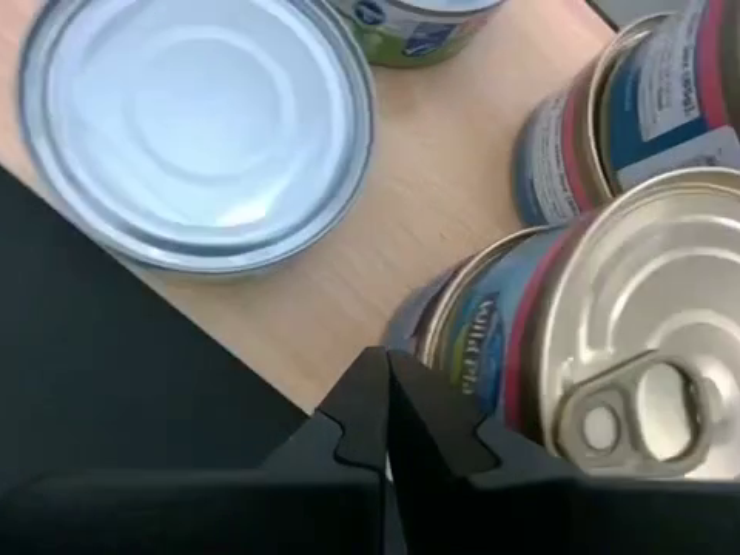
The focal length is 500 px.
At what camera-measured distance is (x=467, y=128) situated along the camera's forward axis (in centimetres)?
18.2

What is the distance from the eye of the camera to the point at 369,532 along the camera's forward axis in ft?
0.117

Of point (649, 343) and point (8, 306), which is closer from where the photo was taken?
point (649, 343)

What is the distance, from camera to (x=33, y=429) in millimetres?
163

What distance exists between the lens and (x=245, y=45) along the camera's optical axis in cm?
12.7

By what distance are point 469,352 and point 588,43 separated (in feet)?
0.542

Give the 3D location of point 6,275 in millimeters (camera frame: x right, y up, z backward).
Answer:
(-128, 1, -167)

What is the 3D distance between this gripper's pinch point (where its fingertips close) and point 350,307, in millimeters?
51

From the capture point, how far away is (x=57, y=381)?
0.551 ft

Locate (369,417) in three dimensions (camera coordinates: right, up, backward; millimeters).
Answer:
(0, -20, -73)

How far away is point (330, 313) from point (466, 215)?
60 mm

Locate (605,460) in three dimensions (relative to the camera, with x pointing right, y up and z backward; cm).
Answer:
(3.8, -3.0, -8.3)

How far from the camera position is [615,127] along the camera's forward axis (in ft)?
0.439

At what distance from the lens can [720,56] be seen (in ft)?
0.359

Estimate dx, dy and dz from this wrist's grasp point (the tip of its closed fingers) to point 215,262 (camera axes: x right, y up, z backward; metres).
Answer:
(-0.042, 0.022, -0.009)

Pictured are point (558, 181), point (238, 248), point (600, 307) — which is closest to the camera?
point (600, 307)

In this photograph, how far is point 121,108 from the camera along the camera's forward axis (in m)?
0.116

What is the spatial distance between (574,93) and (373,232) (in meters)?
0.073

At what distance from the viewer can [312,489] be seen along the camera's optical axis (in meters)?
0.034

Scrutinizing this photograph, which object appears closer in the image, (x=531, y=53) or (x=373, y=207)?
(x=373, y=207)

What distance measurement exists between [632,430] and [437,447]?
0.127ft

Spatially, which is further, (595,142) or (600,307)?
(595,142)

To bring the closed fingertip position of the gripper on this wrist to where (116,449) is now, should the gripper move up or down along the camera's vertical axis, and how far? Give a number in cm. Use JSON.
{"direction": "down", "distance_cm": 4.2}

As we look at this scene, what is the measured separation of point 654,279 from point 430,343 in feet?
0.156

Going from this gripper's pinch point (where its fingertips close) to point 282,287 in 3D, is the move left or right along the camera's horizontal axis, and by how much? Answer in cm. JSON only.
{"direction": "left", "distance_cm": 3.1}

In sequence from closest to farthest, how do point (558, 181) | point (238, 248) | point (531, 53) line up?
point (238, 248) → point (558, 181) → point (531, 53)
